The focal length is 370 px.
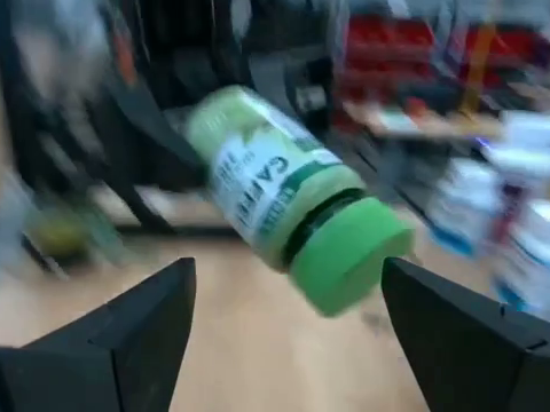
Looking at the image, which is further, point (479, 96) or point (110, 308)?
point (479, 96)

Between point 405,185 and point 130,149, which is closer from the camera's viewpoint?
point 130,149

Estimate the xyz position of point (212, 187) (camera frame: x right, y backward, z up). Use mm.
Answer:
(-25, -144, 7)

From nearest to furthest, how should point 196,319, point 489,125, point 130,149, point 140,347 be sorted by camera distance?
point 140,347, point 130,149, point 196,319, point 489,125

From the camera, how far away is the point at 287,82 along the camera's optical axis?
0.206 meters

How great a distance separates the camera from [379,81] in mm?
4222

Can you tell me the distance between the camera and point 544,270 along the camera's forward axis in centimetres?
26.5

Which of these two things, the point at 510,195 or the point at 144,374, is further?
the point at 510,195

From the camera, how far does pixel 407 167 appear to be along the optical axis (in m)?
3.659

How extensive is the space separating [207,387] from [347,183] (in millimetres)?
322

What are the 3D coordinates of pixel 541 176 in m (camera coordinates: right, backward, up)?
(0.242, -0.350, 0.027)

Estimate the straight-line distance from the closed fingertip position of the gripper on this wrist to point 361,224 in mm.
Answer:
29

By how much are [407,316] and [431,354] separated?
0.011 m

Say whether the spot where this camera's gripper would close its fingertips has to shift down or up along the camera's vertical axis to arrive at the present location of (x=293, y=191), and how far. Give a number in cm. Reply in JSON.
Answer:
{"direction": "up", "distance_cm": 2.4}

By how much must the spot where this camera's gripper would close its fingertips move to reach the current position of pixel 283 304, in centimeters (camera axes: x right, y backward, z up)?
(0.7, -39.2, -11.5)

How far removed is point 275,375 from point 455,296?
1.160 feet

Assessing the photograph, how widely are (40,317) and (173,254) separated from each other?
0.208 m

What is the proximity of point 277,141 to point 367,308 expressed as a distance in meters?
0.429

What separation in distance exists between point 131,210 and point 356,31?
13.398 feet

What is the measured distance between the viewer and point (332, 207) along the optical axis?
0.412ft

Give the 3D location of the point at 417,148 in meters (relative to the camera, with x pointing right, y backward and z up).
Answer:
(1.343, -3.594, 0.549)

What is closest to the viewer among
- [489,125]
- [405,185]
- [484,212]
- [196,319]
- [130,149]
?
[130,149]

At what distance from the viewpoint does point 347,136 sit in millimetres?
4430

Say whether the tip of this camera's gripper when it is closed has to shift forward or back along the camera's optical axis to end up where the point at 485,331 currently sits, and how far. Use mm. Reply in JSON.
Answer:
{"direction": "back", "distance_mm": 42}

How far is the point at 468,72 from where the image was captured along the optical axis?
423.6cm

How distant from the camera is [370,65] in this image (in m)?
4.169

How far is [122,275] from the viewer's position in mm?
527
